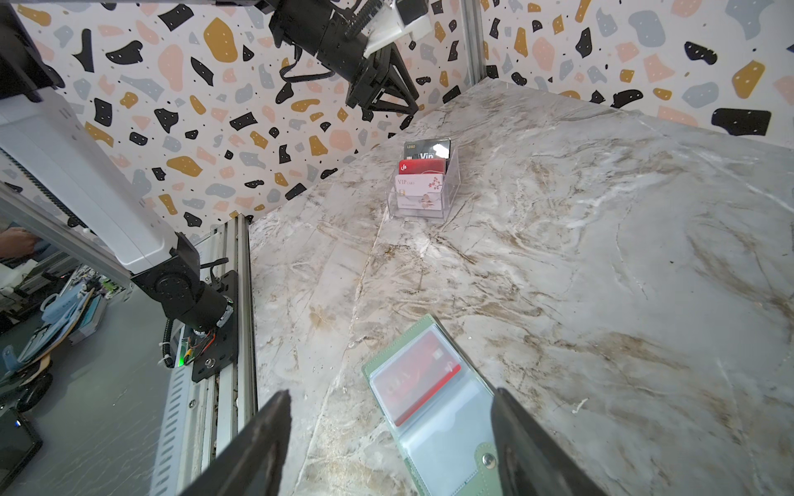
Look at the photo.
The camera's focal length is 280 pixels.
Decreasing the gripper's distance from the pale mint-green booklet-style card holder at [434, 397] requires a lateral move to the right.
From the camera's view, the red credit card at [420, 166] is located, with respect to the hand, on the right.
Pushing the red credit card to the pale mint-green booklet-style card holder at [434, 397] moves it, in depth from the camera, closer
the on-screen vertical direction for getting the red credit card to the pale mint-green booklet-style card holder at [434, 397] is down
